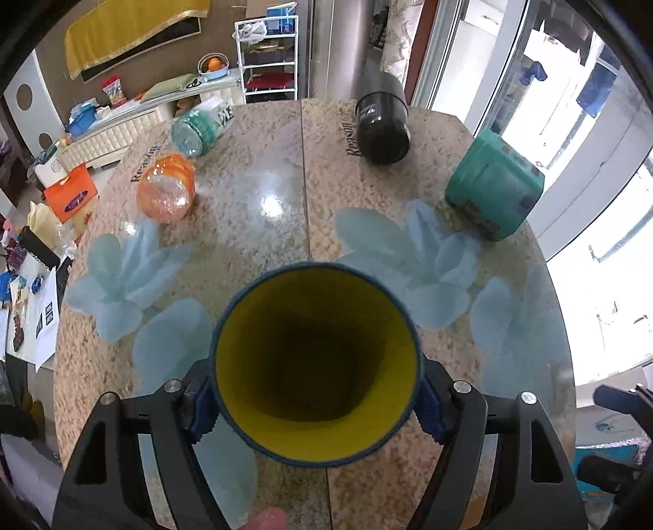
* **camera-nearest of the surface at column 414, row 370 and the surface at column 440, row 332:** The surface at column 414, row 370
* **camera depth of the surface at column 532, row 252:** 0.251 metres
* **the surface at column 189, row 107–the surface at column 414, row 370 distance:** 2.006 metres
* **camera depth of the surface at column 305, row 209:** 0.253 metres
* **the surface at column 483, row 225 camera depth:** 0.243 metres
